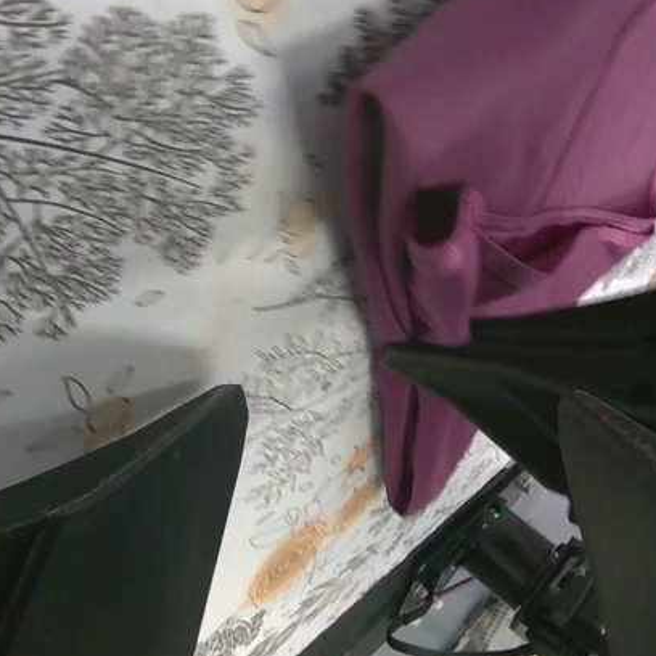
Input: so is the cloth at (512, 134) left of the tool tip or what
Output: no
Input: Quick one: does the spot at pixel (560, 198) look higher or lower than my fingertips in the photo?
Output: higher
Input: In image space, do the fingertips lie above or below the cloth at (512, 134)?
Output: below
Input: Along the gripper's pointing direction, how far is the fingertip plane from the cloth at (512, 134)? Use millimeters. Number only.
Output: 91
